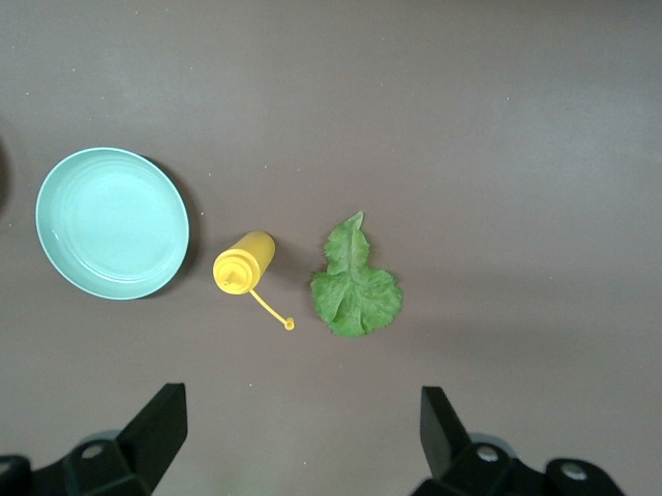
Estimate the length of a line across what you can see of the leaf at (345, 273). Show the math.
Actual span: about 14.3 cm
Opposite edges: (328, 239), (373, 331)
Span in the image = sqrt((373 - 328)^2 + (331 - 239)^2) = 102 px
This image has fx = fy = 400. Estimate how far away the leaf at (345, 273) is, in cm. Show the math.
Depth = focal length * actual span / span in the image = 400 * 14.3 / 102 = 56.1 cm
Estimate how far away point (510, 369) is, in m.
0.571
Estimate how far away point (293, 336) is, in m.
0.567
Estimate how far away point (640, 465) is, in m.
0.598
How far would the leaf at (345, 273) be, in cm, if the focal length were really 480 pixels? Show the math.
Depth = focal length * actual span / span in the image = 480 * 14.3 / 102 = 67.3 cm
